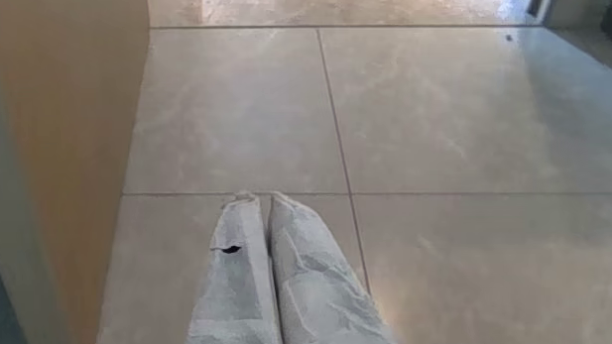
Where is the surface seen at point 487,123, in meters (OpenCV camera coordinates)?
(0.352, -0.091, 1.371)

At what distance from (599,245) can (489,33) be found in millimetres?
714

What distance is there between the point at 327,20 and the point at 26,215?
1.21 metres

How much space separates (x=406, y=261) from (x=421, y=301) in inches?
3.31

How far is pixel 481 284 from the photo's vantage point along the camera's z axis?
3.355 feet

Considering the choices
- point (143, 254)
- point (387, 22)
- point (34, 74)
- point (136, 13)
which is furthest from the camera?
point (387, 22)

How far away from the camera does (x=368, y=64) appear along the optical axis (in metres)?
1.52

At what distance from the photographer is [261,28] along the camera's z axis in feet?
5.34

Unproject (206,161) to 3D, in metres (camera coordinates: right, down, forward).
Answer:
(-0.189, -0.019, 1.206)

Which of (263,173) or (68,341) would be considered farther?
(263,173)

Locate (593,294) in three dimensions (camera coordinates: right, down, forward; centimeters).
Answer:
(42.6, 18.8, 102.6)

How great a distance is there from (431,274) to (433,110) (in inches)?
18.23

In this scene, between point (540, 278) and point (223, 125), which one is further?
point (223, 125)

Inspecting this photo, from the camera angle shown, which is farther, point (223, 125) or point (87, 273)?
point (223, 125)

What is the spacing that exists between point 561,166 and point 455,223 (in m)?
0.28

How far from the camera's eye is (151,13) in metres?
1.66

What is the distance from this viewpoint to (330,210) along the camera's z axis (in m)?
1.11

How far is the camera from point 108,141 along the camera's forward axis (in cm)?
99.4

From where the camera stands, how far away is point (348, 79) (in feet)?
4.79

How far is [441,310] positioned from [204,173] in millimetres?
479

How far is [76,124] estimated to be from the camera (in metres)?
0.78

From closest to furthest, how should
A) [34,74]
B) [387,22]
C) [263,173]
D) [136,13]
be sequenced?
[34,74], [263,173], [136,13], [387,22]

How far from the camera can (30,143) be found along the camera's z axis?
593mm
